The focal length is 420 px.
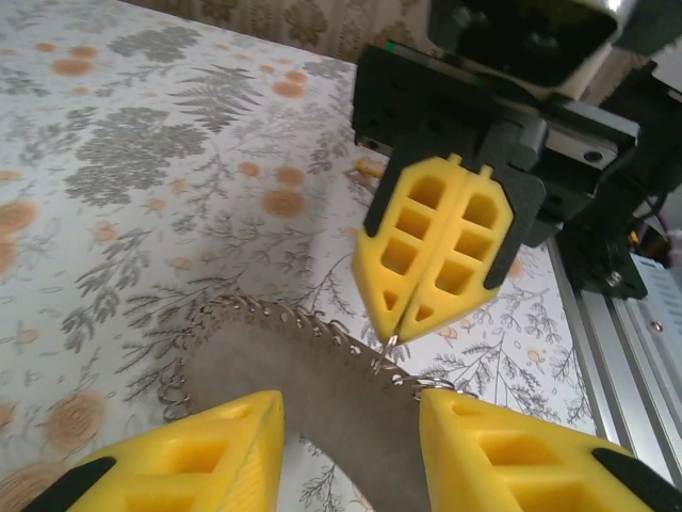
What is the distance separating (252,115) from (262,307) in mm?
338

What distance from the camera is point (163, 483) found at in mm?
59

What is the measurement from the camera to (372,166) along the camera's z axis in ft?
1.429

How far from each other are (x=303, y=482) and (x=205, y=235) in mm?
195

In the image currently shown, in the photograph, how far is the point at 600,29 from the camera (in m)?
0.089

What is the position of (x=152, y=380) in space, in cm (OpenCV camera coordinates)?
(-11.3, 7.3, 24.2)

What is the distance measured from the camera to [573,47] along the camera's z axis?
9.7 cm

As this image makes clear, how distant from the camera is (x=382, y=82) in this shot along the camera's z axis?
147 millimetres

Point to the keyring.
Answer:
[391, 348]

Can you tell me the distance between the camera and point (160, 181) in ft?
1.177

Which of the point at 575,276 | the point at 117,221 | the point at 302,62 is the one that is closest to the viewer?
the point at 117,221

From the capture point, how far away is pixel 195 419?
77 mm

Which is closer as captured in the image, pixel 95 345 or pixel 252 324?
pixel 252 324

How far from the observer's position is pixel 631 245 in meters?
0.443

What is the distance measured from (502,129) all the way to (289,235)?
232 millimetres

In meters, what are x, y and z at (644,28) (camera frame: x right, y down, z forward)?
(0.066, -0.051, 0.091)

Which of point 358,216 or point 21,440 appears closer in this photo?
point 21,440

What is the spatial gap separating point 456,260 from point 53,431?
0.223m
